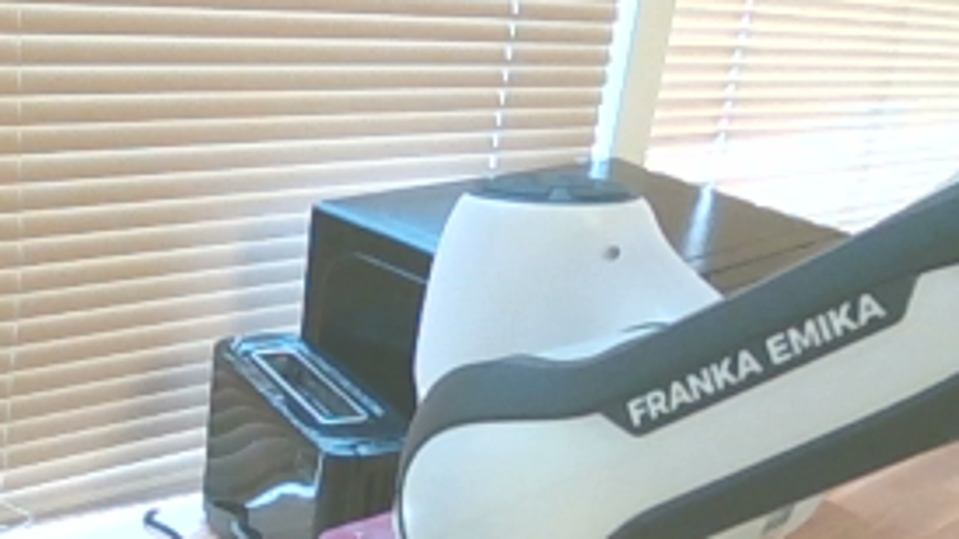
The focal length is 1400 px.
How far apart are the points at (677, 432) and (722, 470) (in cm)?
1.7
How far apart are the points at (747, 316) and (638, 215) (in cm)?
15.8
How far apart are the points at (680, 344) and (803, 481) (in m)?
0.052
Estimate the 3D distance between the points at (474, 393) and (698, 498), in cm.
8.5
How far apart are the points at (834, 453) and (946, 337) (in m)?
0.043
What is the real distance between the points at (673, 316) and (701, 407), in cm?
12.4
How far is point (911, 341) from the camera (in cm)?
36.5
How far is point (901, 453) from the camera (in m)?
0.375
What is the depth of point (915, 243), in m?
0.360
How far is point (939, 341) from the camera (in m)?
0.361
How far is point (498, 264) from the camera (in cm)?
52.8
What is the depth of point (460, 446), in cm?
44.2
